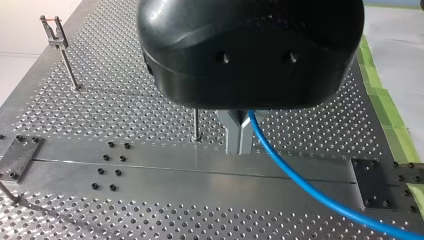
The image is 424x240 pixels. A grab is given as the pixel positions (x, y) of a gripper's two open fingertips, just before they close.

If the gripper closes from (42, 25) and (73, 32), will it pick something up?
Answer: Yes

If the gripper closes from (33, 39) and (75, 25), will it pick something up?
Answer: Yes

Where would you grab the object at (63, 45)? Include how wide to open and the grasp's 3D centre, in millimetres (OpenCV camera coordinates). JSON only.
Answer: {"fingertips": [[41, 26], [73, 33]], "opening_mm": 69, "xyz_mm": [-286, -177, 554]}

